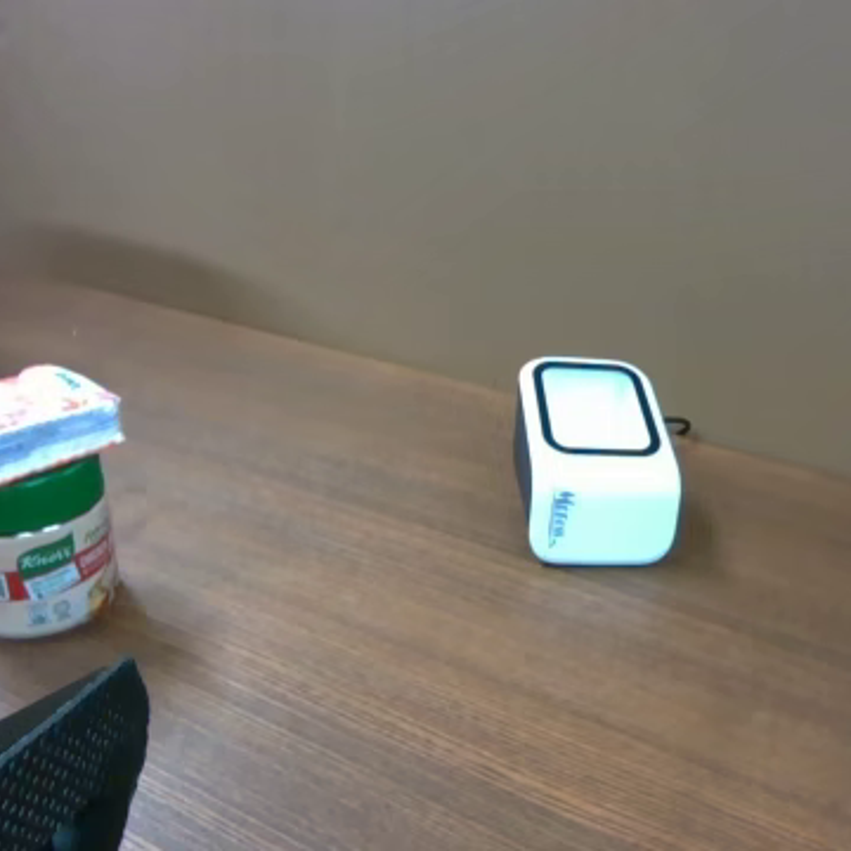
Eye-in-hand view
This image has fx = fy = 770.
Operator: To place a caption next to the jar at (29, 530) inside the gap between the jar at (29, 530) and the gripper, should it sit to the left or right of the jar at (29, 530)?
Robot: Right
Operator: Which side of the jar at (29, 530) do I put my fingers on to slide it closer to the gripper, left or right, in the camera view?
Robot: Left
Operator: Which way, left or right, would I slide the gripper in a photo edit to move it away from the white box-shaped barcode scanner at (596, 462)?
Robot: Left
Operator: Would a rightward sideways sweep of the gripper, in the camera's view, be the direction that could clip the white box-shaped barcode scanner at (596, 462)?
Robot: Yes
